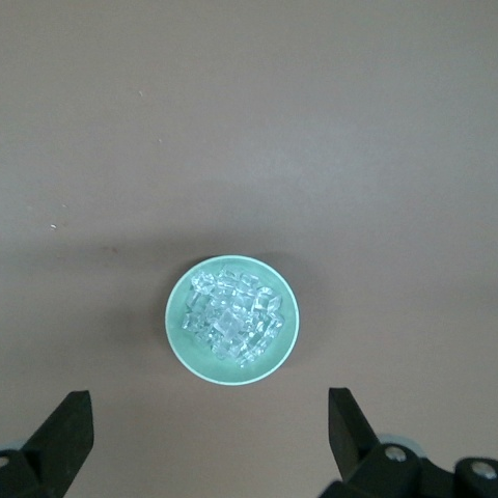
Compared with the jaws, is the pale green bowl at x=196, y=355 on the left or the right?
To center on the pale green bowl at x=196, y=355, the arm must translate left.
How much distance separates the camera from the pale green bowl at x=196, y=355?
The camera is separated from the pale green bowl at x=196, y=355 by 419 mm.
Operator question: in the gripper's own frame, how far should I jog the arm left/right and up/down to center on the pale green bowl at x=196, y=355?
To center the pale green bowl at x=196, y=355 on the tool axis, the gripper moves 29 mm to the left and 79 mm down.
